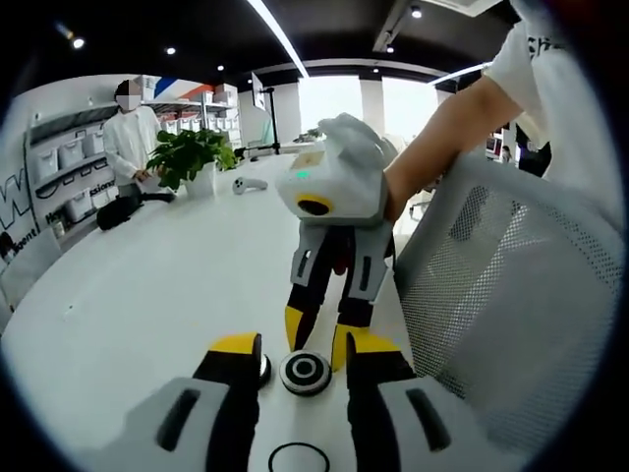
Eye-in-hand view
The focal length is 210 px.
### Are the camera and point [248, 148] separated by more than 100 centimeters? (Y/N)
Y

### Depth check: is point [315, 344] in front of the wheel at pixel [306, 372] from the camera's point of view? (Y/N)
N

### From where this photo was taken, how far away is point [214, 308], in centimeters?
23.4 centimeters

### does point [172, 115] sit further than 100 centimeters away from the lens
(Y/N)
Y

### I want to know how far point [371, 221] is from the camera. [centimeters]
15.4 centimeters

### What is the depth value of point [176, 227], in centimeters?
47.5 centimeters

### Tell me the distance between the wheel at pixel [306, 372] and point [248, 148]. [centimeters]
204.7 centimeters

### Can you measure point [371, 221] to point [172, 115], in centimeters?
393.5 centimeters

